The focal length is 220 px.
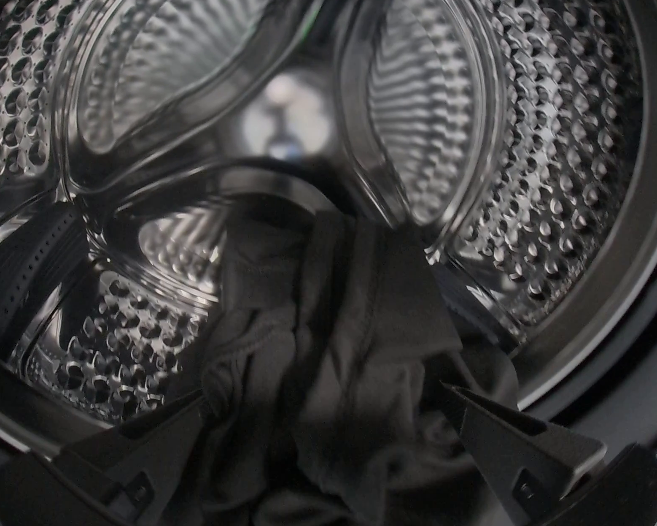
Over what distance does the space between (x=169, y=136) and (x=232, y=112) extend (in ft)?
0.201

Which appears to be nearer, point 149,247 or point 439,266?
point 149,247

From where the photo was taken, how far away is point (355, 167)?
19.9 cm

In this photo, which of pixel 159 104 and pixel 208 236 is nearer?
pixel 159 104

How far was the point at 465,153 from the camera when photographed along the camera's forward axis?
0.800 ft

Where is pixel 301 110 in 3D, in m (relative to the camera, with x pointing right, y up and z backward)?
(-0.022, 0.124, -0.158)

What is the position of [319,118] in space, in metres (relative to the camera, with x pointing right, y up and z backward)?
(-0.007, 0.120, -0.165)

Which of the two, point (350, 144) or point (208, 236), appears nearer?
point (350, 144)

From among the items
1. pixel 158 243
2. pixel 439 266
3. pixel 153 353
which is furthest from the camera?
pixel 439 266

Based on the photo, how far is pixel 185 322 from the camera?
23.3cm

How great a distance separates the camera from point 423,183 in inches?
10.06

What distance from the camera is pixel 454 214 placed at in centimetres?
28.0

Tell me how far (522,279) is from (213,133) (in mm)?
332

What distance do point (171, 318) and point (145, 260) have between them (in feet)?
0.253

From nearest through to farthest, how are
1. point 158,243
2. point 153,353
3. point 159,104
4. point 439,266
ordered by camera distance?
point 159,104 → point 153,353 → point 158,243 → point 439,266

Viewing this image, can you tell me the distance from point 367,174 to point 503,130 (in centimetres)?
18.7

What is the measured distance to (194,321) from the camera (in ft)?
0.795

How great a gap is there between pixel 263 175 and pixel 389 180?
0.422 ft

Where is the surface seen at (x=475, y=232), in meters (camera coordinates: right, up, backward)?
(0.190, 0.042, -0.252)

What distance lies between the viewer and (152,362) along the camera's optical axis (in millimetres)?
172

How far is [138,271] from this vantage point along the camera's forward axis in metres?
0.213

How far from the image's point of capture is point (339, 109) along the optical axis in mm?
164

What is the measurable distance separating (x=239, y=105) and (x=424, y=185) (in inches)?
8.79
